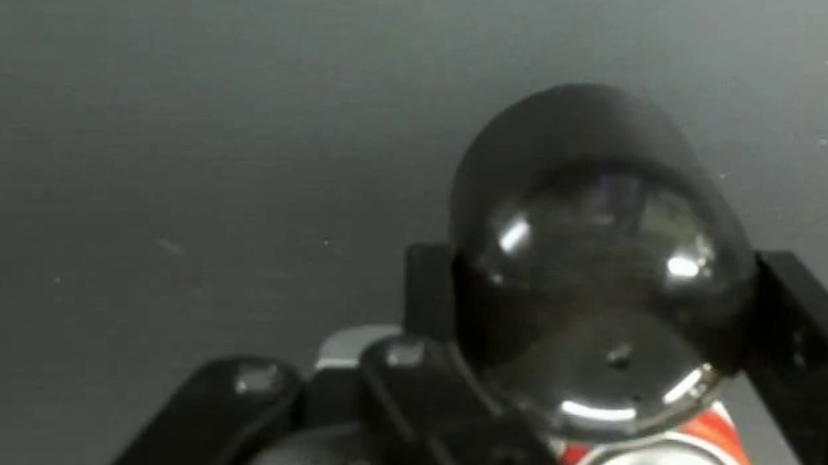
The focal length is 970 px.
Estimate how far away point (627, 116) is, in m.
0.170
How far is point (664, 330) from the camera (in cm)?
15.0
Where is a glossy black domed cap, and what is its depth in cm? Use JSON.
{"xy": [602, 254], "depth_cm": 14.8}
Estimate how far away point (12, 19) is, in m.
0.366
